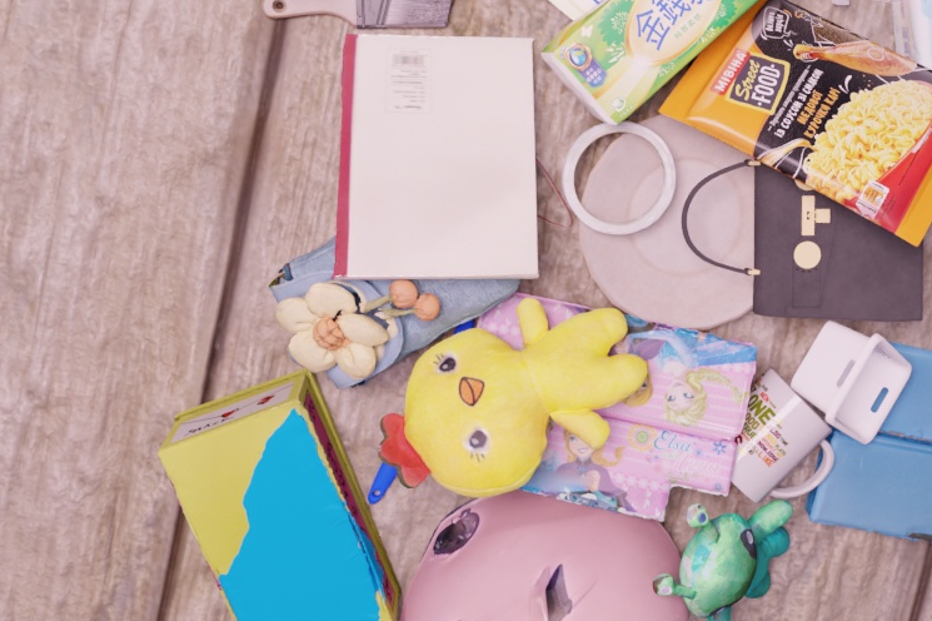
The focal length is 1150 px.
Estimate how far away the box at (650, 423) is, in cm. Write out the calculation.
Endpoints: (474, 327), (751, 387)
Physical span ≈ 23.2 cm
Span in the image = √((751 - 474)² + (387 - 327)²) = 283 px
Depth = focal length · physical span / span in the image = 1150 · 23.2 / 283 = 94.3 cm
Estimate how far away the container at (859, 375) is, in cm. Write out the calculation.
Endpoints: (879, 335), (826, 423)
Physical span ≈ 8.6 cm
Span in the image = √((879 - 826)² + (423 - 335)²) = 103 px
Depth = focal length · physical span / span in the image = 1150 · 8.6 / 103 = 96.0 cm
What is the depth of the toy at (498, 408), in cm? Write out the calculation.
Endpoints: (381, 454), (627, 334)
Physical span ≈ 21.2 cm
Span in the image = √((627 - 381)² + (454 - 334)²) = 274 px
Depth = focal length · physical span / span in the image = 1150 · 21.2 / 274 = 89.0 cm
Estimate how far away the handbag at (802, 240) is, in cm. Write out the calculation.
Endpoints: (687, 195), (919, 319)
Physical span ≈ 21.6 cm
Span in the image = √((919 - 687)² + (319 - 195)²) = 263 px
Depth = focal length · physical span / span in the image = 1150 · 21.6 / 263 = 94.4 cm
